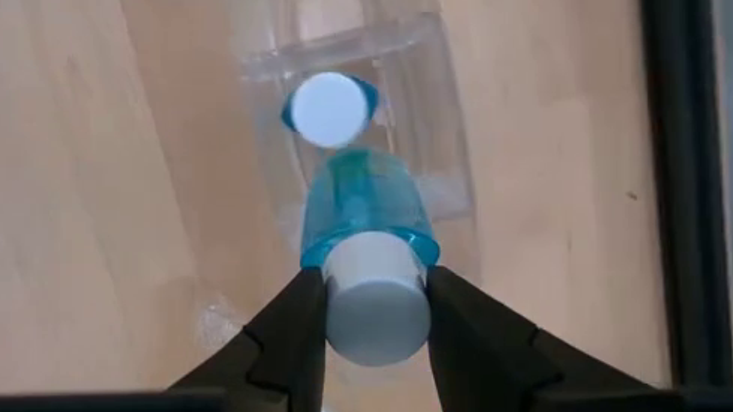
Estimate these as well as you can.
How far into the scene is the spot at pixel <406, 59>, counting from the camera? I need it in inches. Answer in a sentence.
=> The range from the camera to the spot at pixel <406, 59> is 9.2 inches.
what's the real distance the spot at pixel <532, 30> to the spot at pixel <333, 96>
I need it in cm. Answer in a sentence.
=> The distance of the spot at pixel <532, 30> from the spot at pixel <333, 96> is about 13.8 centimetres.
